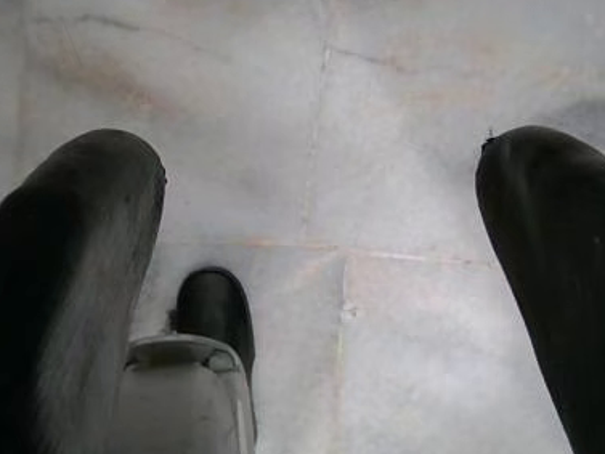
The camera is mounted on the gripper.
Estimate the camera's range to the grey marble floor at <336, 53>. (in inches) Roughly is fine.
roughly 24 inches
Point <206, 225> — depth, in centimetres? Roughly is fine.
roughly 62 centimetres
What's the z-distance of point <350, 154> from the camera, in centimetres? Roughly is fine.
roughly 62 centimetres
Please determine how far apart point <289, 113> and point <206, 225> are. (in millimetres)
roughly 133 millimetres
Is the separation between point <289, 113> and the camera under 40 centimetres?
no
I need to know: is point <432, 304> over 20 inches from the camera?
yes
